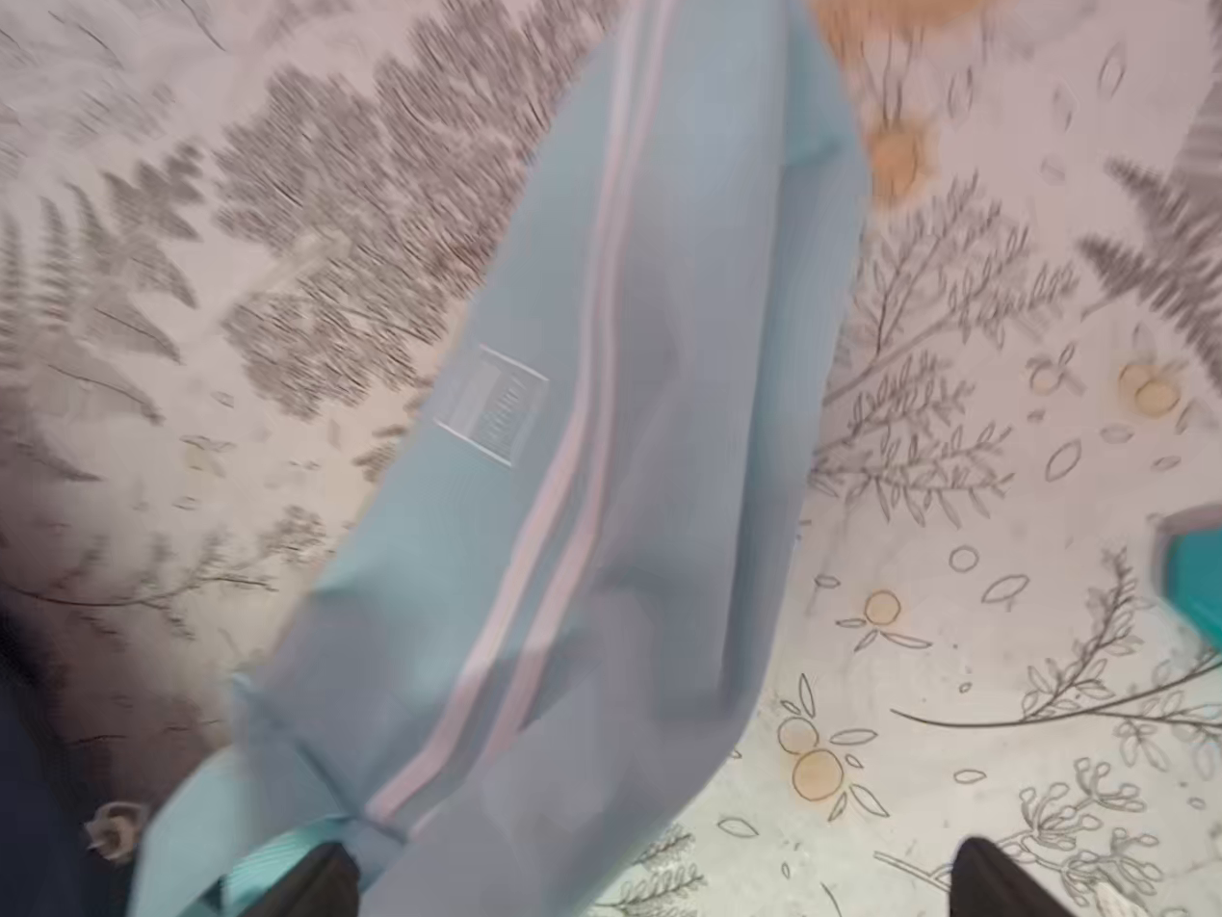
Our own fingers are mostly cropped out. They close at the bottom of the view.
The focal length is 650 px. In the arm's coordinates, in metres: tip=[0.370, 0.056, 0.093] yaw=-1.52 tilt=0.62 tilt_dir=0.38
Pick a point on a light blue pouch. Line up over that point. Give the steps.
Light blue pouch: at (501, 697)
Where the gripper would land: (705, 770)
Offset right in the image ≈ -0.056 m
Offset up in the image ≈ 0.013 m
Image right, in the arm's axes = (cos(yaw), sin(yaw)) = (cos(-1.52), sin(-1.52)) = (0.051, -0.999)
Image up, in the arm's axes = (-sin(yaw), cos(yaw)) = (0.999, 0.051)
Move = offset right × image right + offset up × image up = -0.056 × (0.051, -0.999) + 0.013 × (0.999, 0.051) = (0.010, 0.057) m
Goal = tip + move = (0.370, 0.056) + (0.010, 0.057) = (0.380, 0.113) m
Distance to move = √(0.010² + 0.057²) = 0.058 m
Lined up already (within 0.02 m)? 0.058 ≥ 0.02, so no
